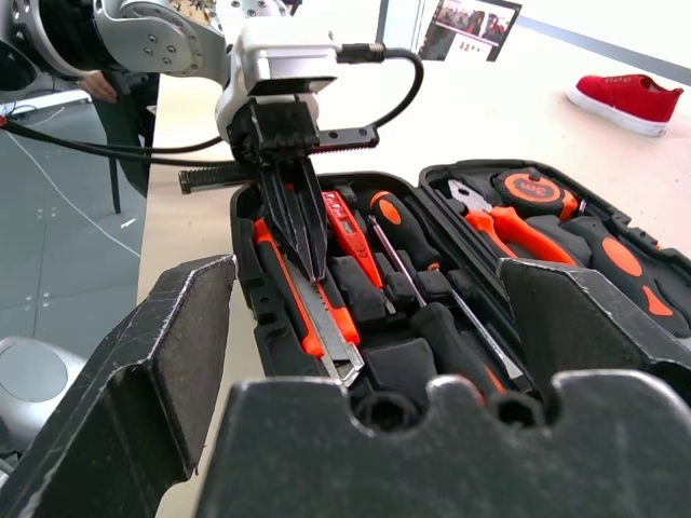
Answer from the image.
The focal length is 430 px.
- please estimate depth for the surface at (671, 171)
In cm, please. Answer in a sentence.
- Relative to the camera, the surface at (671, 171) sits at a depth of 48.5 cm.
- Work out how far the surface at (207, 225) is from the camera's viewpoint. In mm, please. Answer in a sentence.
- The surface at (207, 225) appears at a camera distance of 311 mm.
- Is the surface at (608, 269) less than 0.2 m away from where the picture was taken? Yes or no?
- No
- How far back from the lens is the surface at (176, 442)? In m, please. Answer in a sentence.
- In camera coordinates, the surface at (176, 442) has a depth of 0.066 m.
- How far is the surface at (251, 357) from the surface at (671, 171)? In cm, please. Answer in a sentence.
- The actual distance between the surface at (251, 357) and the surface at (671, 171) is close to 51.6 cm.
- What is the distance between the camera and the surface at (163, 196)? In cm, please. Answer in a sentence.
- The z-distance from the camera to the surface at (163, 196) is 33.3 cm.
